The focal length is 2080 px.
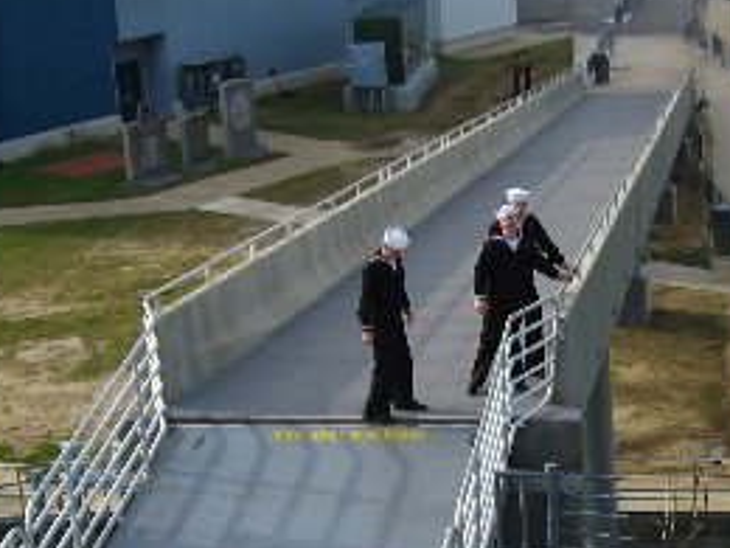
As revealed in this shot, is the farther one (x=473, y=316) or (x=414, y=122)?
(x=414, y=122)

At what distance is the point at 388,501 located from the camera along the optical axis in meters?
15.3

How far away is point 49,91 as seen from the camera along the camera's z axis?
49.6m

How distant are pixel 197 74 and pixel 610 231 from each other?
32679 millimetres

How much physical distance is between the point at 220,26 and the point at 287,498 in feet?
129

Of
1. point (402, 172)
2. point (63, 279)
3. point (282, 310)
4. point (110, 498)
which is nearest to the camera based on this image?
point (110, 498)

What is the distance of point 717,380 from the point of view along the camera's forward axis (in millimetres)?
30232

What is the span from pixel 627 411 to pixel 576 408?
1252 centimetres

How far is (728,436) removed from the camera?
27508mm

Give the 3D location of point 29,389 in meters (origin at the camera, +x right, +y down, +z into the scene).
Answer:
(-4.86, 1.69, 30.69)

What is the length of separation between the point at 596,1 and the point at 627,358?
121 feet

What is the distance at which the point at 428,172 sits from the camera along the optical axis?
1083 inches

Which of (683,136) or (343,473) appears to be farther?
(683,136)

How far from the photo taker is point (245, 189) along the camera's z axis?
43926 mm

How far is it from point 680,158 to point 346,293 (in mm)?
21926

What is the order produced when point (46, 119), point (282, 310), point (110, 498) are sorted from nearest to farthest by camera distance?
point (110, 498), point (282, 310), point (46, 119)

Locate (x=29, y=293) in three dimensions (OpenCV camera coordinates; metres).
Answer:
(-5.75, 0.36, 36.41)

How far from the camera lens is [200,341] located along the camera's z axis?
18176 mm

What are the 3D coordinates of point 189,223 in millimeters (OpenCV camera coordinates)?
(-3396, -967, 41055)

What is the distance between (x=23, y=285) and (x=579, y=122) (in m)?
10.2

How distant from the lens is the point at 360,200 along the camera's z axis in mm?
23666

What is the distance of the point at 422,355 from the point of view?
62.8 feet

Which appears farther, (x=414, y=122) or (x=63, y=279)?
(x=414, y=122)
